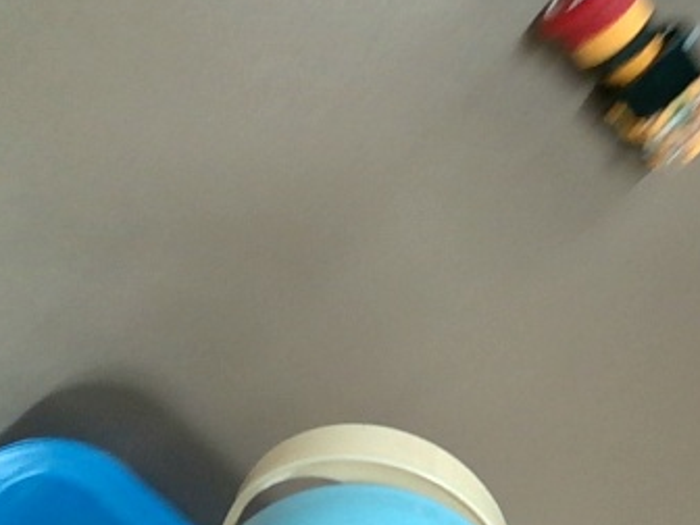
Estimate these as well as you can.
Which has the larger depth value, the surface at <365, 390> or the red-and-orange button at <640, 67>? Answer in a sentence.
In this photo, of the surface at <365, 390> and the red-and-orange button at <640, 67>, the more distant one is the surface at <365, 390>.
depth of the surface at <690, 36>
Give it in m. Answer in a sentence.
The camera sees the surface at <690, 36> at a depth of 0.293 meters.
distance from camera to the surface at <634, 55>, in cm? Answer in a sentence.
Measured from the camera, the surface at <634, 55> is 29.1 centimeters away.
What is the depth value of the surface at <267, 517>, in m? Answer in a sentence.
The z-distance from the camera to the surface at <267, 517> is 0.134 meters.
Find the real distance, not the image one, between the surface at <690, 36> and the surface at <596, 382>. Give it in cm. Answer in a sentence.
The 3D distance between the surface at <690, 36> and the surface at <596, 382> comes to 14.9 centimeters.
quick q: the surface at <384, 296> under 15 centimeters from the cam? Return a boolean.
False
